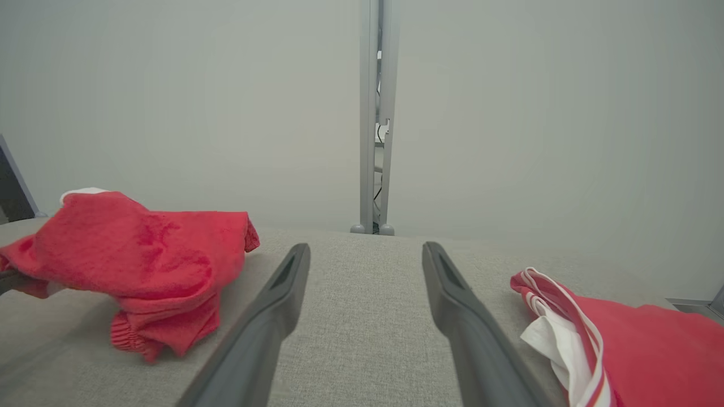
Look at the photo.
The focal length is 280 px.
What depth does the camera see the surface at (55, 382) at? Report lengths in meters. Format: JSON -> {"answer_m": 0.186}
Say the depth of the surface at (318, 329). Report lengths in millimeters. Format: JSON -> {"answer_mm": 237}
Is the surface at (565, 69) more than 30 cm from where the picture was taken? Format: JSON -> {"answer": true}
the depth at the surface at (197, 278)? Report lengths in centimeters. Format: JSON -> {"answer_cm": 19.9}
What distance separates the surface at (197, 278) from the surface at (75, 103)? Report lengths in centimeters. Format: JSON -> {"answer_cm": 78.2}
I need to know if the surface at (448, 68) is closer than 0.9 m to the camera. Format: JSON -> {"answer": true}
